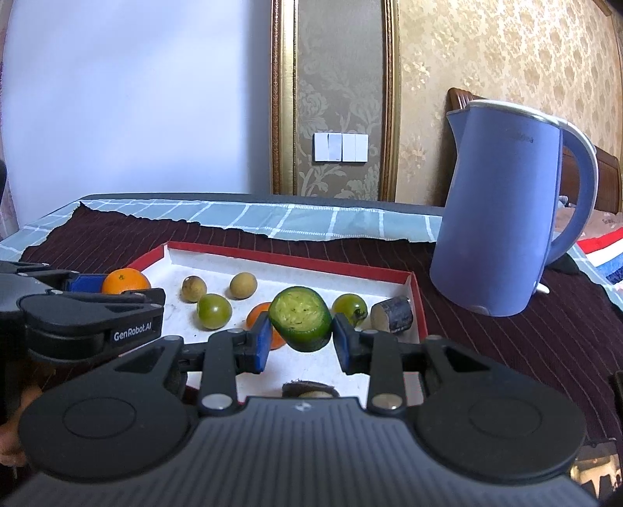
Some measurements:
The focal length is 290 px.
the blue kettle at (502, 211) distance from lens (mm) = 244
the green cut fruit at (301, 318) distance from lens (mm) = 131
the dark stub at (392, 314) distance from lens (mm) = 239
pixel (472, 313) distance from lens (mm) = 283
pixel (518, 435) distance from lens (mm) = 36
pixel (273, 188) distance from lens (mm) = 884
